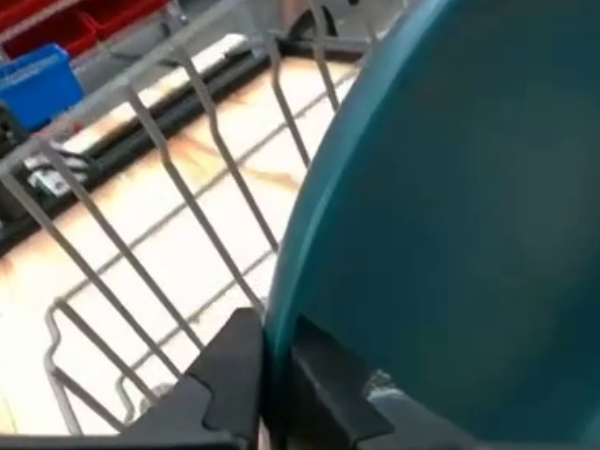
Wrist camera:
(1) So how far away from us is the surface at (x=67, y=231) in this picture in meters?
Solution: around 0.503 m
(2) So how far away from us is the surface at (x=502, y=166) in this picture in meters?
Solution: around 0.131 m
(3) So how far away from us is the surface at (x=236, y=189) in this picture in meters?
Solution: around 0.472 m
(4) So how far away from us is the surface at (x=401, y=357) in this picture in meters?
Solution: around 0.133 m
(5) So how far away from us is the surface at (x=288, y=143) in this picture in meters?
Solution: around 0.505 m
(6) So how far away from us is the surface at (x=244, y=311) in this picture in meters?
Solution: around 0.100 m
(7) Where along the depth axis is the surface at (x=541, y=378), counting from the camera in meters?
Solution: around 0.169 m
